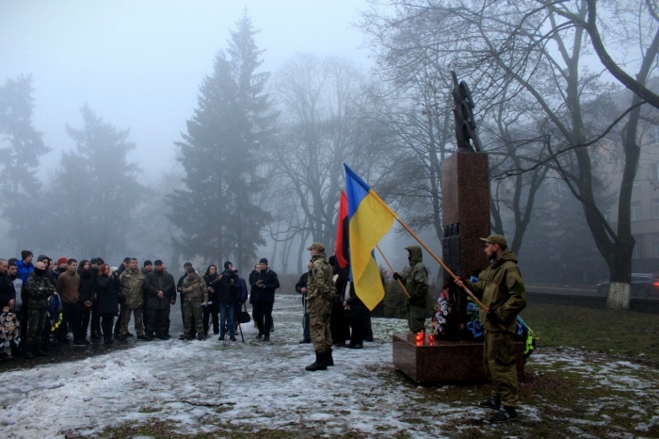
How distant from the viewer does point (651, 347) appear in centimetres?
1098

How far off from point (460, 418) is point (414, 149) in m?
22.8

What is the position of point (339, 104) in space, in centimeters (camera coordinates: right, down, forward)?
(76, -891, 4191)

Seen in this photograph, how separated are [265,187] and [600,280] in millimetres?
26680

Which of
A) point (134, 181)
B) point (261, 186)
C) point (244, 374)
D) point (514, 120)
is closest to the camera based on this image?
point (244, 374)

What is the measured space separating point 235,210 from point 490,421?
35.6 metres

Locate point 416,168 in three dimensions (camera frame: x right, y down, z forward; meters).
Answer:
(4.28, -2.52, 26.64)

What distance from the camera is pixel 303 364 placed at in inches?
362

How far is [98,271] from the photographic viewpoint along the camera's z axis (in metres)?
12.9

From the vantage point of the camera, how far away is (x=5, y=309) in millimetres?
10031

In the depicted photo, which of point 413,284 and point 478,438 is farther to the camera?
point 413,284

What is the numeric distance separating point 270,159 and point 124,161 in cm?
2099

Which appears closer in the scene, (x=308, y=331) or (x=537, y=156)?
(x=308, y=331)

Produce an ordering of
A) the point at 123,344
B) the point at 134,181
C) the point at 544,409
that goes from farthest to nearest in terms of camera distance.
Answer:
the point at 134,181 > the point at 123,344 > the point at 544,409

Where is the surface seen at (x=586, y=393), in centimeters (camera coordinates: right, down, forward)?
(328, 222, 693)

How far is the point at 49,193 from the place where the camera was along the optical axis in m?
48.9

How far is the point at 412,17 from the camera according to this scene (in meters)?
15.7

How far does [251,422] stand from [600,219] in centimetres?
1968

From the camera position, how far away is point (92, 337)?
42.4ft

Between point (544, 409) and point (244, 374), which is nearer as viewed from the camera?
point (544, 409)

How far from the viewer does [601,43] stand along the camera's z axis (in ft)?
49.8

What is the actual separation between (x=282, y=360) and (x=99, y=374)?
302 cm

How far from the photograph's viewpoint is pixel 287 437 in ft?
17.2
